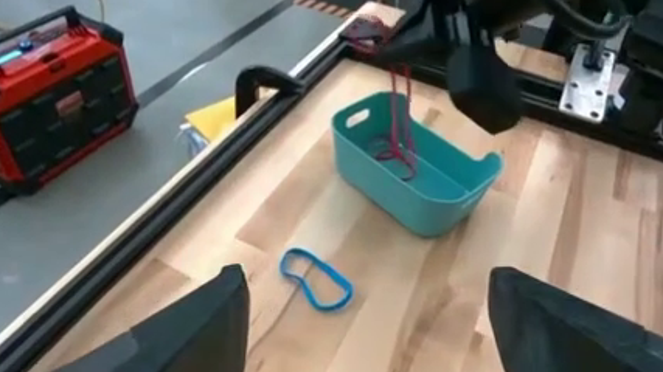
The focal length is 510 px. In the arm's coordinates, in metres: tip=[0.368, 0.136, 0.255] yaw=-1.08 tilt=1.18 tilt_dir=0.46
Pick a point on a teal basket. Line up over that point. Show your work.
Teal basket: pixel (415, 166)
Spot straight below the gripper: below the picture
Gap right in the picture ≈ 0.101 m
Gap up in the picture ≈ 0.348 m
Picture right, in the arm's axes = (cos(yaw), sin(yaw)) = (cos(-1.08), sin(-1.08)) = (0.471, -0.882)
Picture up, in the arm's axes = (-sin(yaw), cos(yaw)) = (0.882, 0.471)
Move = gap right * picture right + gap up * picture up = 0.101 * (0.471, -0.882) + 0.348 * (0.882, 0.471) = (0.355, 0.075) m
New position = tip + move = (0.368, 0.136) + (0.355, 0.075) = (0.723, 0.211) m
Distance to move = sqrt(0.355^2 + 0.075^2) = 0.363 m
Lined up to begin with (within 0.02 m)? 0.363 >= 0.02, so no
